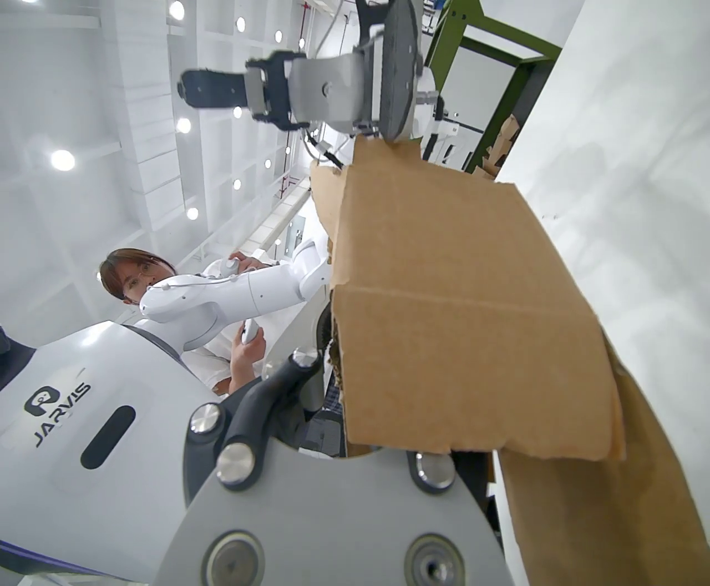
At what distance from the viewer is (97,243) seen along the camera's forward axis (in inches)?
134.53

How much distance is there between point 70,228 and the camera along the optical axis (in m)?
3.08

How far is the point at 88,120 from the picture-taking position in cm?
293.7

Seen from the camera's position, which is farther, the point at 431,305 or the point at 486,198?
the point at 486,198

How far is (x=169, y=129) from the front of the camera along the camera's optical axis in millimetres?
3705

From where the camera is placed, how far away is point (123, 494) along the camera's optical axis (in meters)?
0.26

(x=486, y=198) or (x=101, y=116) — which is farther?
(x=101, y=116)

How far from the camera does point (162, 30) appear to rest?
3.12 metres

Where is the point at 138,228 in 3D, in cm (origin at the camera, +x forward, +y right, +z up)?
(381.7, -313.4, 83.4)

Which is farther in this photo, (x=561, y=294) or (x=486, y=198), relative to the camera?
(x=486, y=198)

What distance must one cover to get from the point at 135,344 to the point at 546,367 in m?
0.46

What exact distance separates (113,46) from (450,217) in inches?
188.29

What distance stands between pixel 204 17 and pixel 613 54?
5246 mm

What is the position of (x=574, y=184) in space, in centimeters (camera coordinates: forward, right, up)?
(29.0, 26.5, 11.7)

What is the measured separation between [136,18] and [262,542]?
195.61 inches

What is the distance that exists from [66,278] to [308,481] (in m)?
4.68

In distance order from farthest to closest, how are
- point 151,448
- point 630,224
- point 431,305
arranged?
point 151,448 > point 630,224 > point 431,305

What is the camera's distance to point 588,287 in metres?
0.25

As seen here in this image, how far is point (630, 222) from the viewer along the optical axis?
0.22 meters

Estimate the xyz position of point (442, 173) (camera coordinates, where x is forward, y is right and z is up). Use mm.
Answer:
(115, 42, 49)

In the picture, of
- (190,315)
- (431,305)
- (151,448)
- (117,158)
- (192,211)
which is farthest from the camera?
(192,211)

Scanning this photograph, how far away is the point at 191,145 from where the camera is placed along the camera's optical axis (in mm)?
4017

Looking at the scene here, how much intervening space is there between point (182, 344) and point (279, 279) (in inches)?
8.17
